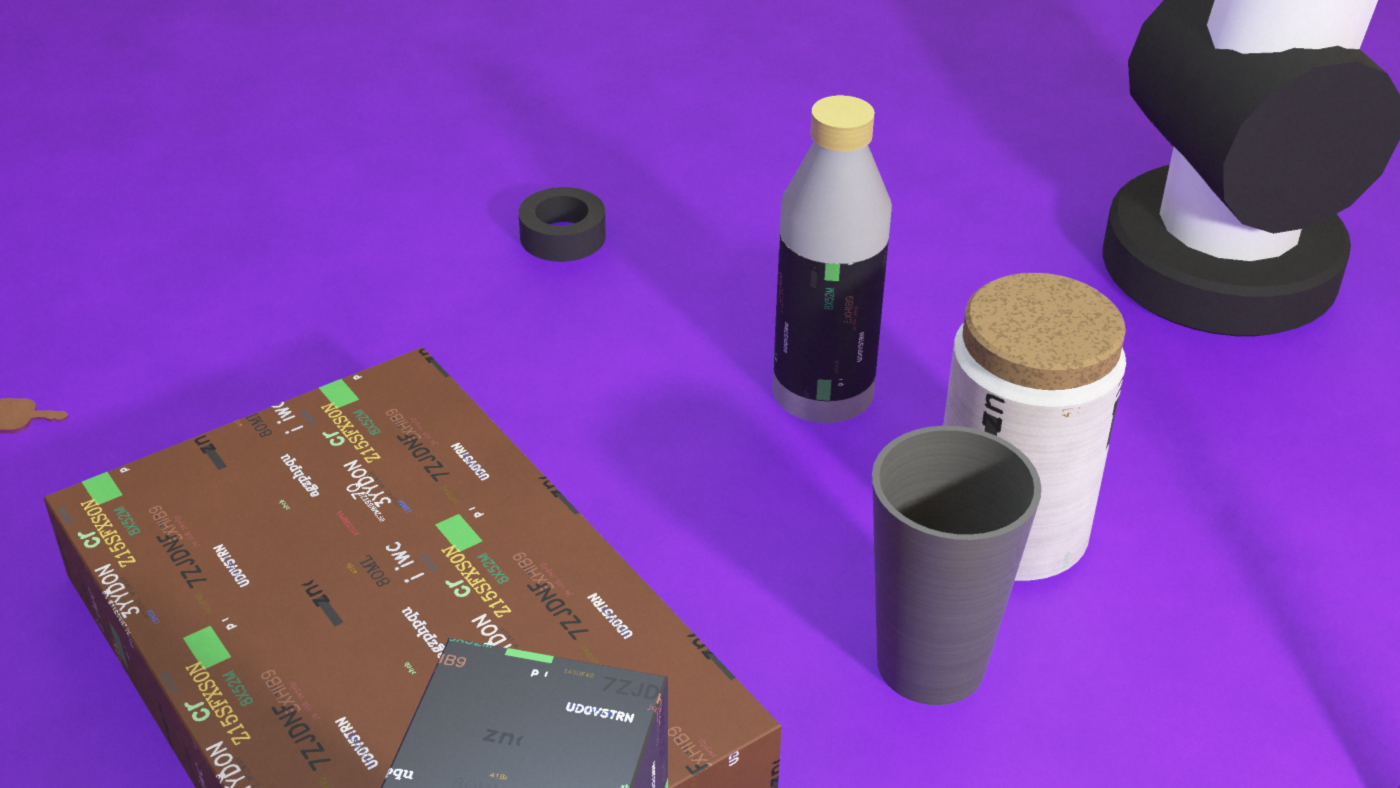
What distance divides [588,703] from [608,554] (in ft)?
0.886

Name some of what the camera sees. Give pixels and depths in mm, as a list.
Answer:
- bottle (831, 269): 874 mm

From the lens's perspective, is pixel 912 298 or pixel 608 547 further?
pixel 912 298

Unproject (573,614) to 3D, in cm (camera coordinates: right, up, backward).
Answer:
(-5.4, -9.5, -75.8)

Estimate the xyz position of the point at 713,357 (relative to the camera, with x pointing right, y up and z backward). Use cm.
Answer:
(0.7, 2.0, -98.0)

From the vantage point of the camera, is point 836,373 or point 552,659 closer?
point 552,659

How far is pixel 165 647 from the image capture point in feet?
2.432

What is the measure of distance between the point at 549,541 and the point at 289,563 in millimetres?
115

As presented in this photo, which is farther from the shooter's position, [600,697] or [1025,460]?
[1025,460]

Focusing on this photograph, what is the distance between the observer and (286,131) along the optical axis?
3.801 ft

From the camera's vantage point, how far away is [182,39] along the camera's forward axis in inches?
49.30

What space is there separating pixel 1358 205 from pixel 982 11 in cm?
32.5

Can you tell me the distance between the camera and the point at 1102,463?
0.818m

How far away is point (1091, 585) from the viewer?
848mm

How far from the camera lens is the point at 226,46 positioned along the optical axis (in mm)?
1245

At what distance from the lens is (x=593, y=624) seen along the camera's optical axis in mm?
754

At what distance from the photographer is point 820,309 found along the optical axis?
891 mm

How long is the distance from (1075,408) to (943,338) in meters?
0.225
